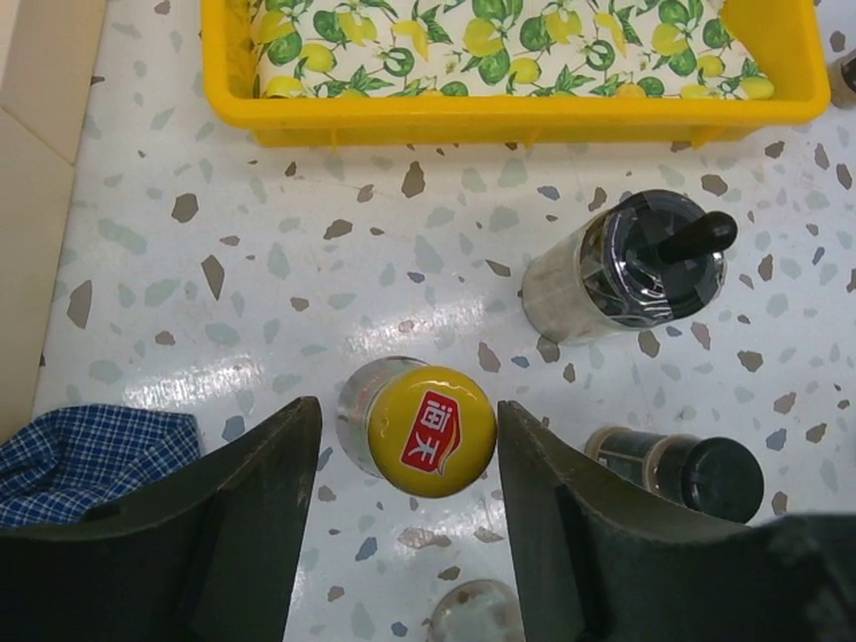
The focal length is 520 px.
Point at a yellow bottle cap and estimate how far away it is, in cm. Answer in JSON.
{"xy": [432, 421], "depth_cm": 12.8}
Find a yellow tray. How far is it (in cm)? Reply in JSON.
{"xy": [777, 30], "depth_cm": 34.5}
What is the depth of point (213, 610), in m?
0.076
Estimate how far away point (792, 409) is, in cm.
35.9
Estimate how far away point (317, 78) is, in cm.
30.5
